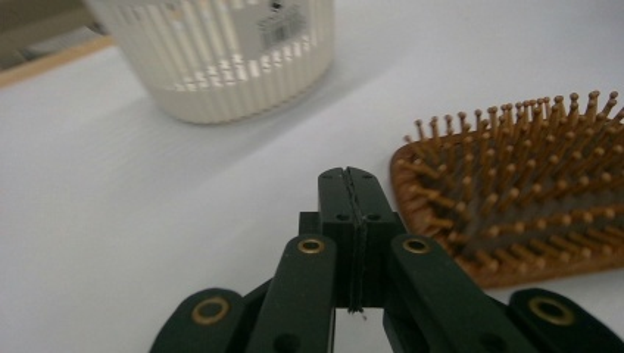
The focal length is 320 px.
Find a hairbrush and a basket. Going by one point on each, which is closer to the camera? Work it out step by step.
Hairbrush: at (515, 199), depth ≈ 13.4 cm
Basket: at (221, 59), depth ≈ 18.2 cm
Comparison: 13.4 < 18.2
Closer to the camera: hairbrush
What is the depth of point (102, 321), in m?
0.14
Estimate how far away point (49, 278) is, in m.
0.16
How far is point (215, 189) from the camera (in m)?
0.18
